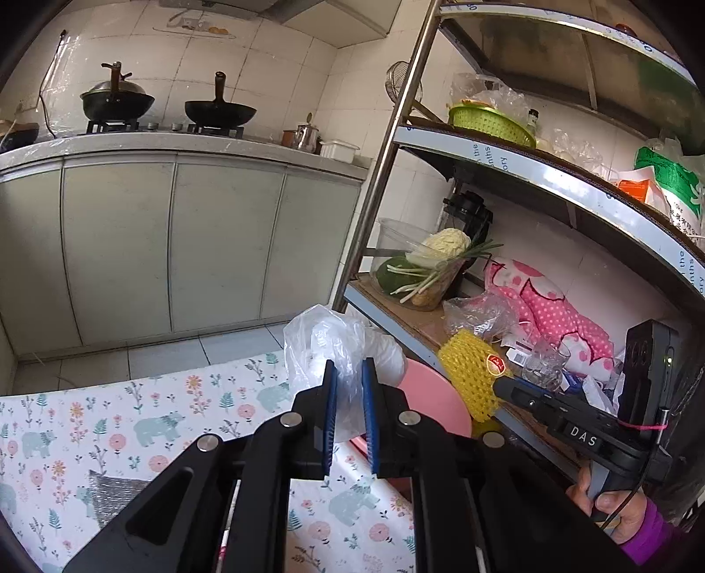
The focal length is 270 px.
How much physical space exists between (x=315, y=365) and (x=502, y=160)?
45.3cm

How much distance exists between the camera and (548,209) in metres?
0.603

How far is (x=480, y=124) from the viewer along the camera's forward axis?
41.9 centimetres

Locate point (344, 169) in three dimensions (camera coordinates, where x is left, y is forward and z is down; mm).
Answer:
(27, 1021, -534)

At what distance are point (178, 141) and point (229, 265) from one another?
49.4cm

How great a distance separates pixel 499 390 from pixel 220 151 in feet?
2.950

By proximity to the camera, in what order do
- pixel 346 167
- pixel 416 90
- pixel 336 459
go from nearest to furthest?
pixel 336 459, pixel 416 90, pixel 346 167

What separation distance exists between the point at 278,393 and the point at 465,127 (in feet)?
1.969

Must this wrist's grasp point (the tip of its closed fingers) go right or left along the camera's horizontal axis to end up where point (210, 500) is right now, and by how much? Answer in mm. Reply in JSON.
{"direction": "left", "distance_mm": 35}

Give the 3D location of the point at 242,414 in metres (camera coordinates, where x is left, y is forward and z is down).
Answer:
(0.134, 0.295, 0.141)

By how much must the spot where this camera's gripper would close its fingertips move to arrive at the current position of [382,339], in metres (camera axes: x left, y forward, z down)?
(-0.016, 0.007, -0.015)

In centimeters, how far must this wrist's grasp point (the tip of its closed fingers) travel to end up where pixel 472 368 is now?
12.8

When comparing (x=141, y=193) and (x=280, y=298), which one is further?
(x=280, y=298)

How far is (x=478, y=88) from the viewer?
1.368 ft

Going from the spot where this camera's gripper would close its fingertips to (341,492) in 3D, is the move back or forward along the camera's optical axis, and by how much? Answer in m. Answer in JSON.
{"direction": "forward", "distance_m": 0.112}

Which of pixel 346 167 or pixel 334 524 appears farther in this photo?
pixel 346 167

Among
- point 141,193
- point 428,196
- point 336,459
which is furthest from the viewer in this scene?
point 428,196

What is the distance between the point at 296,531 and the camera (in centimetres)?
18.9

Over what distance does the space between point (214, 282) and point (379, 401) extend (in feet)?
3.262

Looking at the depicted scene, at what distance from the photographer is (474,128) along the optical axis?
43.0cm

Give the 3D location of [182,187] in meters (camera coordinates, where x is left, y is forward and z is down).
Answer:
(0.523, 0.674, -0.349)

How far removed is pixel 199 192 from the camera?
2.372 ft

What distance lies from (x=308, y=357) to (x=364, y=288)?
52.1 cm

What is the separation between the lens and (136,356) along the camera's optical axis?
31.11 inches

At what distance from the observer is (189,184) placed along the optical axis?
2.258 feet

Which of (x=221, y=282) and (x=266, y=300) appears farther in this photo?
(x=266, y=300)

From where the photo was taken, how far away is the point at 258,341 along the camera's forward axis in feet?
3.708
